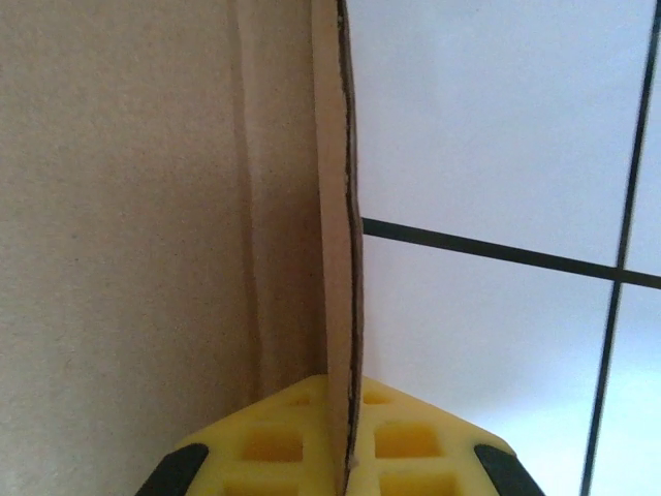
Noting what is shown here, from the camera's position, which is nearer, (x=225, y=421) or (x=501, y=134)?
(x=225, y=421)

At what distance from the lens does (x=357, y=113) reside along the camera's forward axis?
0.097 m

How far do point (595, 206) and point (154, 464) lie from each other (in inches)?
5.27

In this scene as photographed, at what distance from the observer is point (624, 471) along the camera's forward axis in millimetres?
125

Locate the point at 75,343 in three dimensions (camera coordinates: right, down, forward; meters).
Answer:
(-0.052, 0.019, 0.082)

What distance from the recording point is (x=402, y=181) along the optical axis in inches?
3.98

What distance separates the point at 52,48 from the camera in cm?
7.9

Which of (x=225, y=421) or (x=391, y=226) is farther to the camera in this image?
(x=391, y=226)

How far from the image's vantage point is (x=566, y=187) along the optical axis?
0.379 feet

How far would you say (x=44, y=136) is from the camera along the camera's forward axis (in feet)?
0.260

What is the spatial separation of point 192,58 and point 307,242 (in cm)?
4.7

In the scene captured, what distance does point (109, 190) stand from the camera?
0.083 meters

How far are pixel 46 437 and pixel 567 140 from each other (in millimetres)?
146

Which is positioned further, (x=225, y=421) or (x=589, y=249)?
(x=589, y=249)

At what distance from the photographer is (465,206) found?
0.349 feet

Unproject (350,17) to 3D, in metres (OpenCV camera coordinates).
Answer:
(0.005, -0.056, 0.096)

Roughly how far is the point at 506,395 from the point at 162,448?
88mm
